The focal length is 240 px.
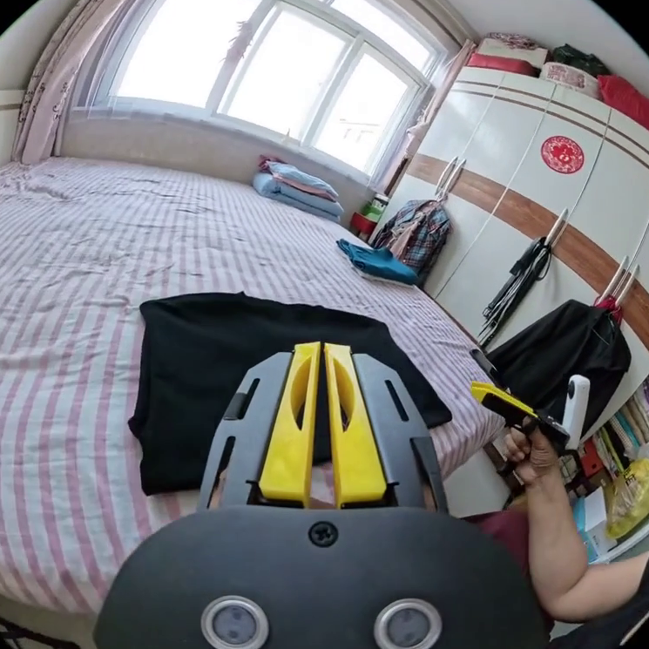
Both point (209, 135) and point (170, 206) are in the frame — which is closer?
point (170, 206)

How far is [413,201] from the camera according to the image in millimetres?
2305

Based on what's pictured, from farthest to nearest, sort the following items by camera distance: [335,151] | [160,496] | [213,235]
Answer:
[335,151], [213,235], [160,496]

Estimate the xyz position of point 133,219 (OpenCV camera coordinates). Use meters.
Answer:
(-0.746, -0.435, 0.743)

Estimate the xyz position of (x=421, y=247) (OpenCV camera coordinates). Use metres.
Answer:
(0.885, -0.710, 2.106)

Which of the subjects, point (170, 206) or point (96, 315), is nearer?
point (96, 315)

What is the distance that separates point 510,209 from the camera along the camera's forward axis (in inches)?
63.09

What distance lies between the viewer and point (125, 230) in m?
0.659

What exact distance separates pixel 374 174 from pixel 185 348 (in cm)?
347.0

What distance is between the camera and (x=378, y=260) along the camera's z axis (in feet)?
4.508

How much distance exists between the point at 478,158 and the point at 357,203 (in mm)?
1530

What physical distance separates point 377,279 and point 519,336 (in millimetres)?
1197

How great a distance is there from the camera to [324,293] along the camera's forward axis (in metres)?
0.872

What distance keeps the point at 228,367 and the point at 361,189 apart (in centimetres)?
300.3

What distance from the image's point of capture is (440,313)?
4.133ft

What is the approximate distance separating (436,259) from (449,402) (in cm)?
193.0

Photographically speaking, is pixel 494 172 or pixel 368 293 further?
pixel 494 172

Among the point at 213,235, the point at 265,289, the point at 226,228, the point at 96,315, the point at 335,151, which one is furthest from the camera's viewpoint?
the point at 335,151

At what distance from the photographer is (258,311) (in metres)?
0.579

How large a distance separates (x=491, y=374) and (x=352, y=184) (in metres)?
2.616

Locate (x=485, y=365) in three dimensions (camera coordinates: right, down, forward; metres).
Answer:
(0.755, 0.177, 0.994)

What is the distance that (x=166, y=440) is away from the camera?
0.258 m

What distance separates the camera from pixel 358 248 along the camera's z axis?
55.58 inches
